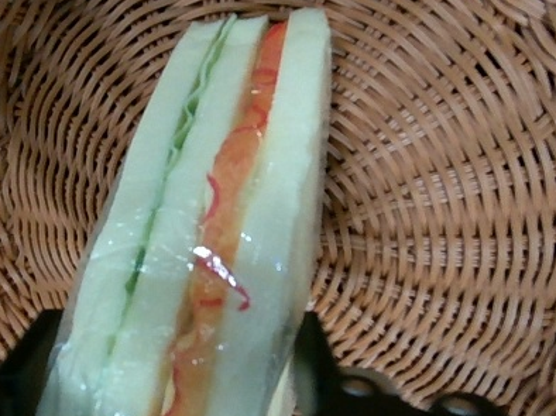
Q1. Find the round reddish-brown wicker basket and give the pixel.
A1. (442,105)

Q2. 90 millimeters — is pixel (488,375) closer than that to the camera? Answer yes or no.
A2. no

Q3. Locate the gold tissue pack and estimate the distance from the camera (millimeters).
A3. I can't tell, because I don't see any gold tissue pack.

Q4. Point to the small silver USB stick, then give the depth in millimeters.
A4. This image doesn't seem to have a small silver USB stick in it.

